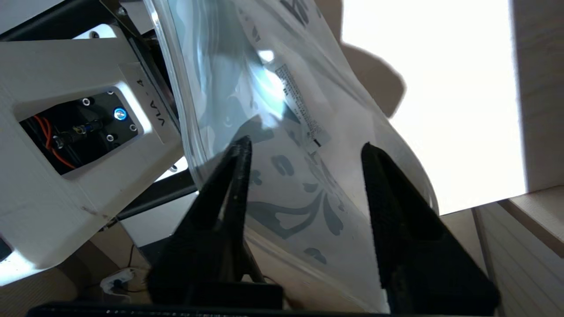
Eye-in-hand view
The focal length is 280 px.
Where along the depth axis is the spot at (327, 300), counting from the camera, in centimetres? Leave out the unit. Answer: 137.3
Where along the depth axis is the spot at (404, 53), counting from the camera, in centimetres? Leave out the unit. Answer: 22.3
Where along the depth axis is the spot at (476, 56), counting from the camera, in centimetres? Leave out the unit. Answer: 22.0
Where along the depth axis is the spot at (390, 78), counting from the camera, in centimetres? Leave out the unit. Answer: 23.2
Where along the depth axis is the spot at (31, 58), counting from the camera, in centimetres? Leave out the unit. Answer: 21.1
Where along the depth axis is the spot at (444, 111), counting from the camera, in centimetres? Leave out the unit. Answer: 23.7
